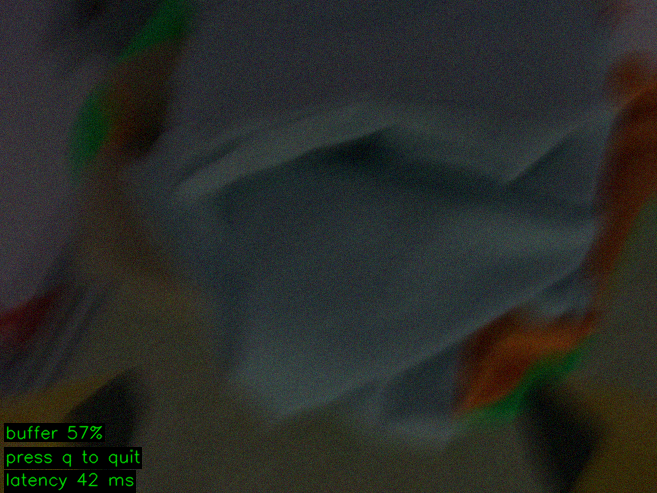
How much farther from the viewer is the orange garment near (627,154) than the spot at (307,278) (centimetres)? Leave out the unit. 7.8
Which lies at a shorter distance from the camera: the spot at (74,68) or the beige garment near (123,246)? beige garment near (123,246)
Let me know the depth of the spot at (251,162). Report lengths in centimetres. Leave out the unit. 18.1
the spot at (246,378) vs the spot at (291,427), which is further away spot at (291,427)
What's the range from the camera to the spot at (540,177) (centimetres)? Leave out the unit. 18.0
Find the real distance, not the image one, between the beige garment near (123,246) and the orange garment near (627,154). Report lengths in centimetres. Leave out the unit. 31.9
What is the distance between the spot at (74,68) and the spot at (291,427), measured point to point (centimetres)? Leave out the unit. 33.8
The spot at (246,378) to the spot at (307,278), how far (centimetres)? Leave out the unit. 6.0
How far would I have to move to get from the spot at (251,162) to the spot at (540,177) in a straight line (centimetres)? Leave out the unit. 13.0
